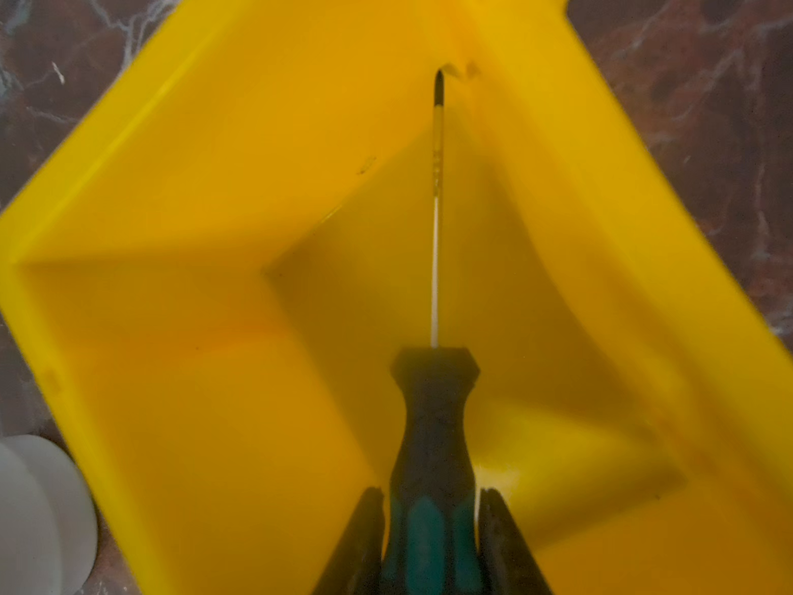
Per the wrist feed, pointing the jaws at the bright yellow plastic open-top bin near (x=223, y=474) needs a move up.
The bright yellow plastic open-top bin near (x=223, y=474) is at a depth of nine centimetres.
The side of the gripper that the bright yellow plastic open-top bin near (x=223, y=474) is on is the left.
